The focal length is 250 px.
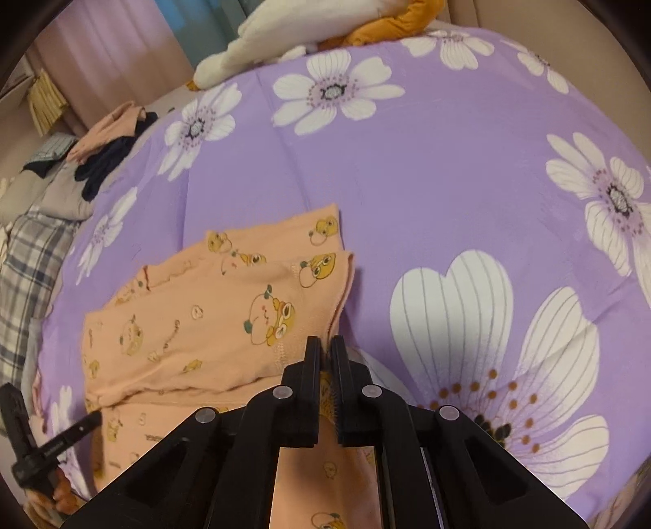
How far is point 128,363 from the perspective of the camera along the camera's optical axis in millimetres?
182

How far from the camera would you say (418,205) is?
19.4 centimetres

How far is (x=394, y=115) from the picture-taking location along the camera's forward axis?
0.914ft

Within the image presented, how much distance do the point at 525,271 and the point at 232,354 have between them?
221 millimetres

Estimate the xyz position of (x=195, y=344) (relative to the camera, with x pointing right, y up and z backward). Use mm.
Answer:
(-104, -52, -179)

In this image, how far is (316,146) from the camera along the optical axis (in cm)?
28.2

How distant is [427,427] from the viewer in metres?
0.07

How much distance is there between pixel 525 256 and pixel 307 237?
174 mm

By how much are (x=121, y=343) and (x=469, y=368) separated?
31.7cm

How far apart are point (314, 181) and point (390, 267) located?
0.429ft

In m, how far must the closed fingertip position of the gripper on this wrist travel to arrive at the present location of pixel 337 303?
0.04

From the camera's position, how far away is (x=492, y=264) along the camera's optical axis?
151 millimetres

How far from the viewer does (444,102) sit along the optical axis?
268 mm

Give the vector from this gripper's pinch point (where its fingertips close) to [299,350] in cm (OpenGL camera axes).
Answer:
(-1.7, -0.8, -2.3)

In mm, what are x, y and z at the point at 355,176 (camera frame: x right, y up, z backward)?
(30, 102, -233)

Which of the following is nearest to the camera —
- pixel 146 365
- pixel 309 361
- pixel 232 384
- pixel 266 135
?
pixel 309 361

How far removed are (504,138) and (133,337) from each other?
469 mm

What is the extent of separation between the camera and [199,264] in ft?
0.74

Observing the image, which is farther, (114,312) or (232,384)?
(114,312)

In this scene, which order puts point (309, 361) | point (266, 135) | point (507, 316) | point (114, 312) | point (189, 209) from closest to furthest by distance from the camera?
point (309, 361) < point (507, 316) < point (114, 312) < point (189, 209) < point (266, 135)

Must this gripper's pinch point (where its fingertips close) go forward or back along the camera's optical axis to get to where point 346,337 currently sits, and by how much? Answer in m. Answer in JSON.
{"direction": "forward", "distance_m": 0.030}

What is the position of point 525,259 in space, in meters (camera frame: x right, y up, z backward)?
(0.149, 0.015, -0.143)

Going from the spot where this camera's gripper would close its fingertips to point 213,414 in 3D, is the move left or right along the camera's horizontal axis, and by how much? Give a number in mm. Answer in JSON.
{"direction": "left", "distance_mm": 37}

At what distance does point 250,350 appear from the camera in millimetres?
165

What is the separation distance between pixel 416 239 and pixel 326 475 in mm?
172

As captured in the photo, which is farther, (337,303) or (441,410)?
(337,303)

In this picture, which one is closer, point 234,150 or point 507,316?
point 507,316
